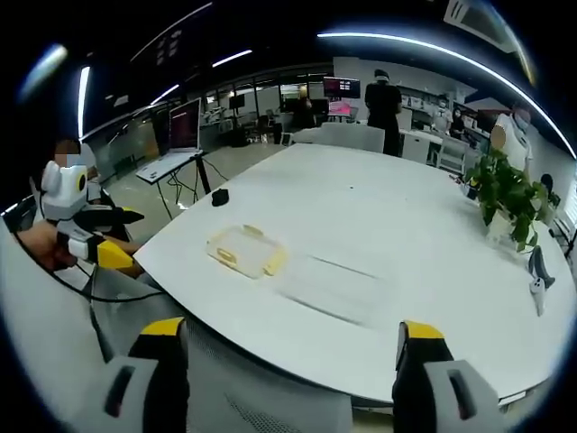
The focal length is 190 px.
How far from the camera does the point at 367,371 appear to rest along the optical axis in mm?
204

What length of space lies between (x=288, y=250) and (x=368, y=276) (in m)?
0.181

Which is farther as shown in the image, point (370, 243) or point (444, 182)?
point (444, 182)

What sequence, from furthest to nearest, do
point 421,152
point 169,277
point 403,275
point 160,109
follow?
1. point 160,109
2. point 421,152
3. point 169,277
4. point 403,275

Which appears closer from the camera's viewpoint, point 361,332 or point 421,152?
point 361,332

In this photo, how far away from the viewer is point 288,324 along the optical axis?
284 millimetres

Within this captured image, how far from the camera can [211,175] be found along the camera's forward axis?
114.53 inches

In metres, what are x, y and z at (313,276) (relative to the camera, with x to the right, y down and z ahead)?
(0.047, 0.089, 0.358)

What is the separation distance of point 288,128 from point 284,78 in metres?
3.043

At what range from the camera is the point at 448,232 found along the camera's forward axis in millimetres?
417

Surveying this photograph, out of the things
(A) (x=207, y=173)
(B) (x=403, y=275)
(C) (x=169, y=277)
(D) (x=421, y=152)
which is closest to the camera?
(B) (x=403, y=275)

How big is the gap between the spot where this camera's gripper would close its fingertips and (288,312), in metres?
0.193

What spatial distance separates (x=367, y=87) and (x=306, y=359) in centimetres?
267.1

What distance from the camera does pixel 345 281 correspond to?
341mm

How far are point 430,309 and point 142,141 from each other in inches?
239.69

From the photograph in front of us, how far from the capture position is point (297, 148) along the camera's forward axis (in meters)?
1.117

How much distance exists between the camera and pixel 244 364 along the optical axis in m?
0.237

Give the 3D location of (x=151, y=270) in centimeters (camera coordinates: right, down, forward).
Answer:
(-35.1, 10.2, 38.7)

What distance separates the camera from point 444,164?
77.82 inches

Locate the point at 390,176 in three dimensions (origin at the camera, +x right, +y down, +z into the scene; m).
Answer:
(0.446, -0.237, 0.725)

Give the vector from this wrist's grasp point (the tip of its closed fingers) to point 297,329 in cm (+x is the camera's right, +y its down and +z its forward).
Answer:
(0.1, 10.3, 14.7)

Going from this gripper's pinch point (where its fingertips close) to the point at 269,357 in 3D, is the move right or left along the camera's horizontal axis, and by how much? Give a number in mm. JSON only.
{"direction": "left", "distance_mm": 41}

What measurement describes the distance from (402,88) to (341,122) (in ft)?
7.948

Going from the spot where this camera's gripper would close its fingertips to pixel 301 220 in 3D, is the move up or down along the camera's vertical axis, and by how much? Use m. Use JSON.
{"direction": "up", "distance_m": 0.081}

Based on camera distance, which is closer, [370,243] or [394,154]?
[370,243]

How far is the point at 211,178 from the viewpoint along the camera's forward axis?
2.800 meters

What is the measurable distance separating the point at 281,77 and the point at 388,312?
5.771 meters
